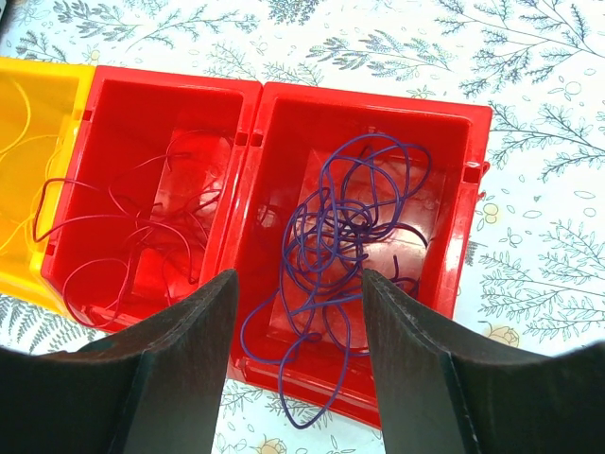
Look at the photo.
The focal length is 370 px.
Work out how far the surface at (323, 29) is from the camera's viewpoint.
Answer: 287mm
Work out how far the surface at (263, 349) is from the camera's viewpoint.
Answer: 235mm
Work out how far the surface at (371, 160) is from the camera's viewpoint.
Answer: 252mm
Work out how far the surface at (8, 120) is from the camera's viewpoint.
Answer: 297mm
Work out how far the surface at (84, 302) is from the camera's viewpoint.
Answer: 256mm
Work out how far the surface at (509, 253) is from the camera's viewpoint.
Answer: 236mm
